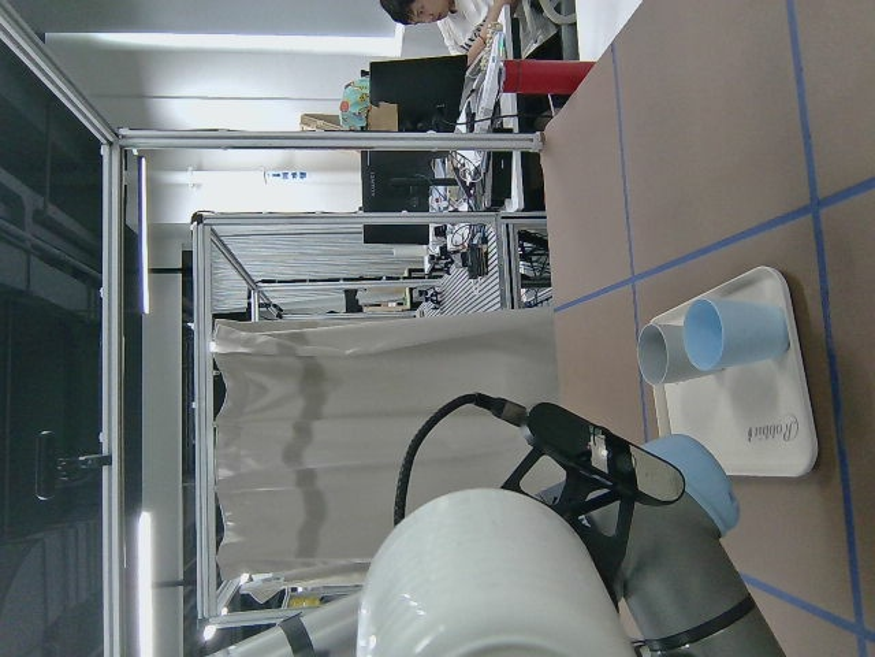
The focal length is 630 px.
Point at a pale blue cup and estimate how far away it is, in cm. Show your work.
Pixel: (728, 331)
Edges: (736, 300), (736, 364)
Size in the image = 364 - 300 = 64 px
Actual size ≈ 6.8 cm
Distance from the camera = focal length · actual size / size in the image = 630 · 6.8 / 64 = 66.9 cm
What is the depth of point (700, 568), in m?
0.43
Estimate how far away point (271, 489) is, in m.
1.82
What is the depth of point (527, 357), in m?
1.91
